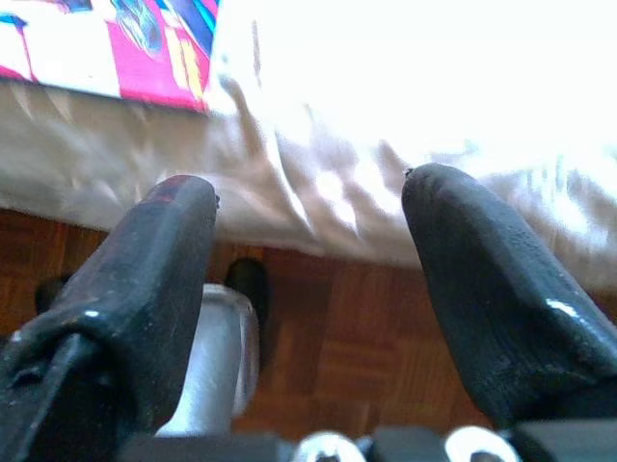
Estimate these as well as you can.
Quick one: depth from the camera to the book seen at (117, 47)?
approximately 20.1 centimetres
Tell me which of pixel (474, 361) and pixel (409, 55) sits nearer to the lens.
pixel (474, 361)
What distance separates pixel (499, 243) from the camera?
approximately 6.3 centimetres
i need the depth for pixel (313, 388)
approximately 79.4 centimetres
